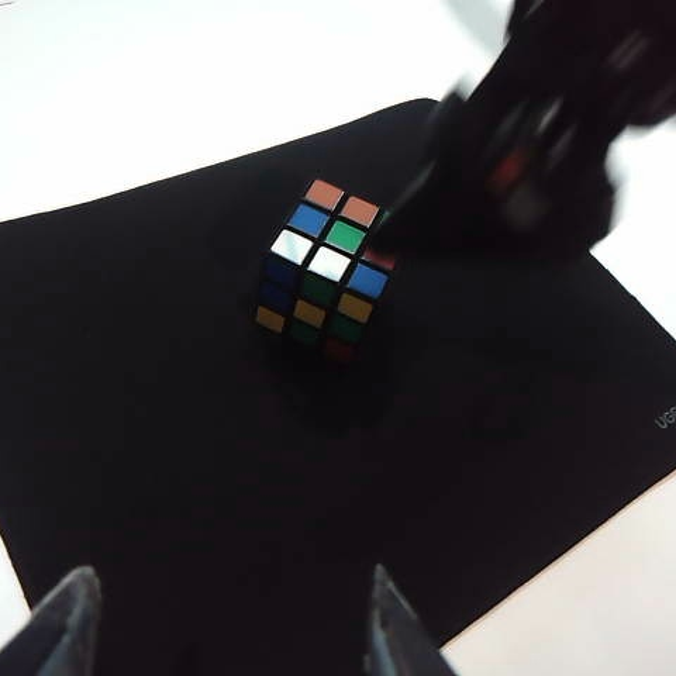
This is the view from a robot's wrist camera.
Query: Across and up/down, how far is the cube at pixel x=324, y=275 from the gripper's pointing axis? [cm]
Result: Shift 2.1 cm right and 3.4 cm down.
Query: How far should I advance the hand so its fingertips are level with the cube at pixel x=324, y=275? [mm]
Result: Approx. 200 mm.
